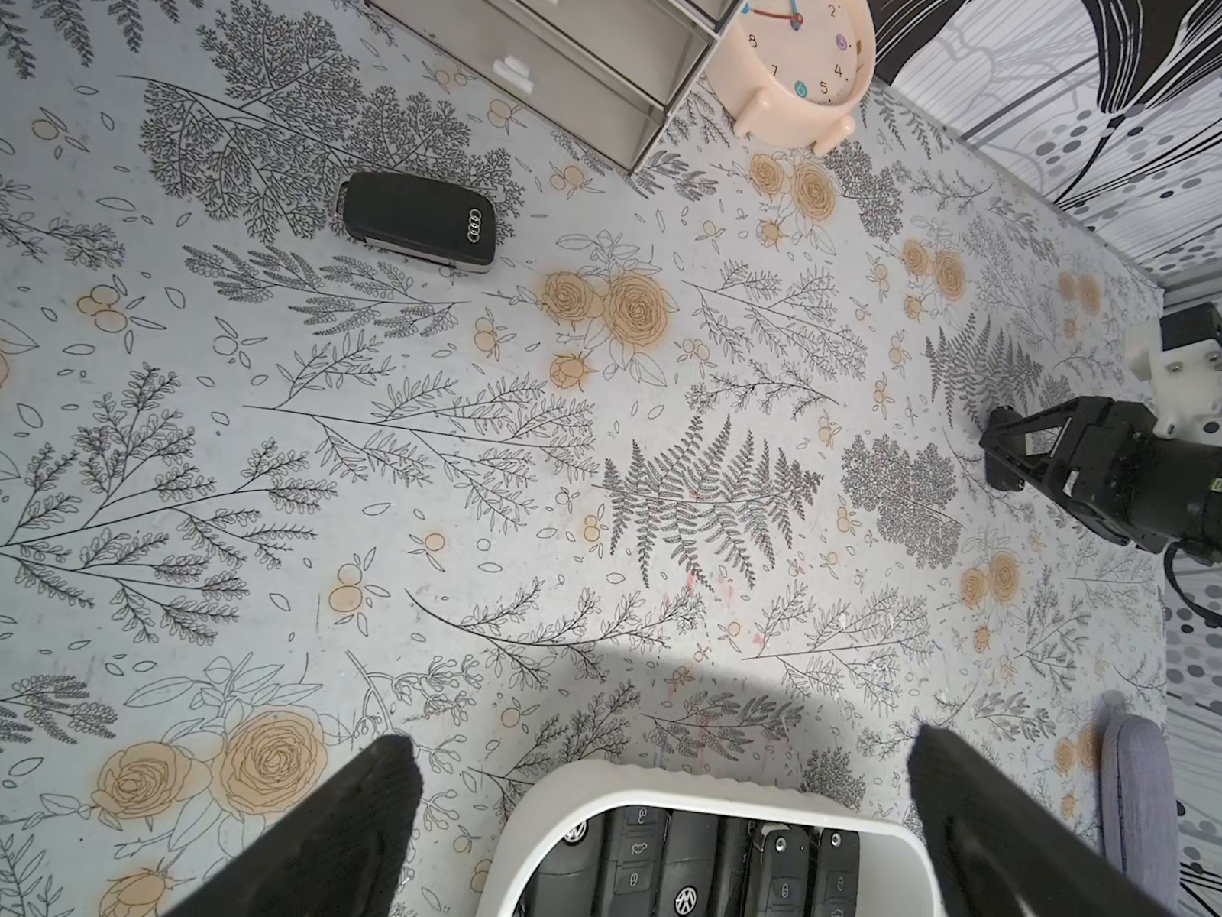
(1) open gripper how much for the fob seen at (410, 215)?
Solution: About 3.5 cm across.
(2) What's the depth to the fob seen at (410, 215)?
Solution: Close to 23.8 cm.
(3) Estimate how far from the lens the black car key seen at (838, 864) is.
Solution: Estimated at 29.4 cm.
